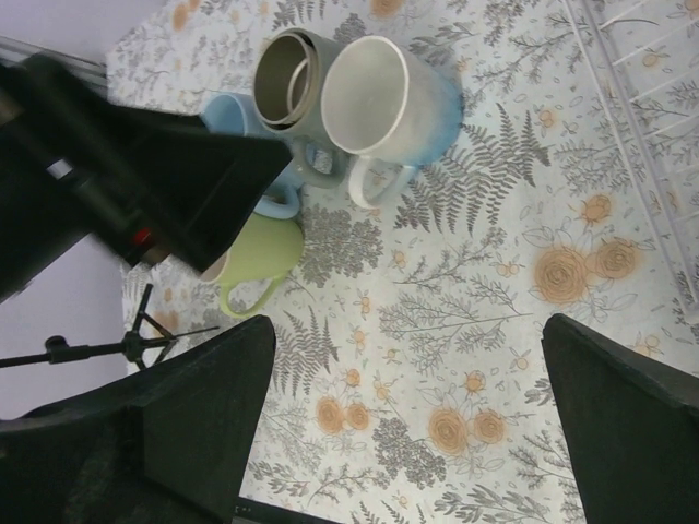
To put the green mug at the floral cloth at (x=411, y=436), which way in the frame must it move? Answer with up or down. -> down
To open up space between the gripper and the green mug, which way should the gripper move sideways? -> right
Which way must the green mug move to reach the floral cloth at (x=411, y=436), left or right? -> right
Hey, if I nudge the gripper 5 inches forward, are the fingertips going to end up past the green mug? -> no
